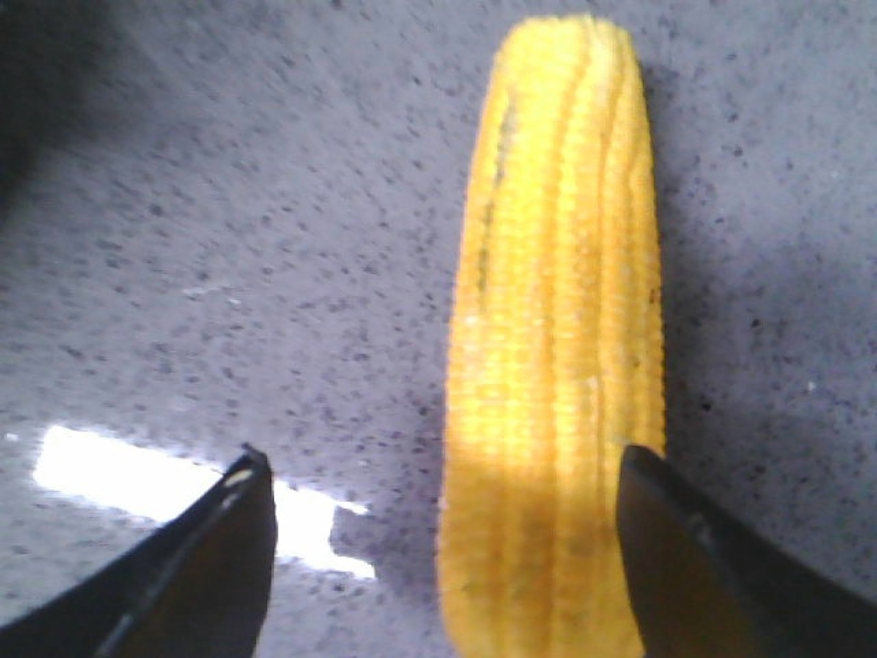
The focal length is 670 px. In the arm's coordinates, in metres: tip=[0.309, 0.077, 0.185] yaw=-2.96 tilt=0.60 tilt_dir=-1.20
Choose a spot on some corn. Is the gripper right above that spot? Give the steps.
Corn: at (555, 357)
Going straight down, the gripper lands at: (463, 491)
Error right in the image ~ 0.021 m
Error up in the image ~ 0.028 m
Image right, in the arm's axes = (cos(yaw), sin(yaw)) = (cos(-2.96), sin(-2.96)) = (-0.984, -0.181)
Image up, in the arm's axes = (-sin(yaw), cos(yaw)) = (0.181, -0.984)
Move = error right * image right + error up * image up = 0.021 * (-0.984, -0.181) + 0.028 * (0.181, -0.984) = (-0.016, -0.031) m
Goal = tip + move = (0.309, 0.077) + (-0.016, -0.031) = (0.293, 0.046) m
Distance to move = sqrt((-0.016)**2 + (-0.031)**2) = 0.035 m
Lined up (within 0.02 m)? 0.035 >= 0.02, so no
